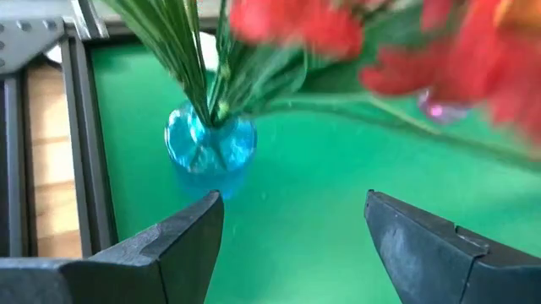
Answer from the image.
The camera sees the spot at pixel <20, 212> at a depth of 206 mm.
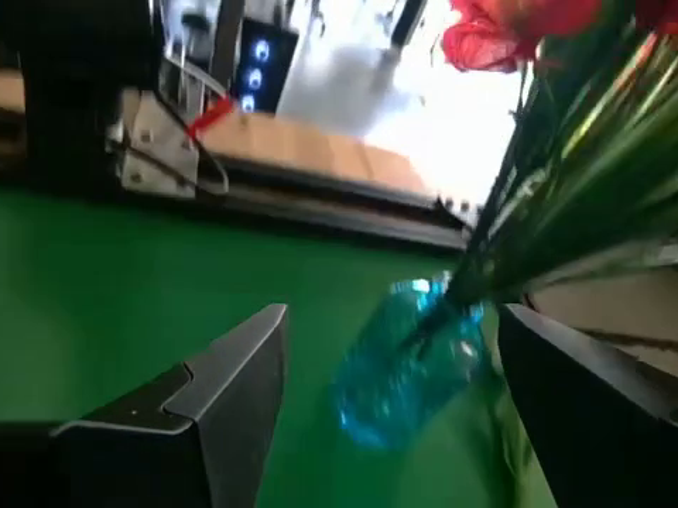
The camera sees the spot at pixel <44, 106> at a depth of 286 mm.
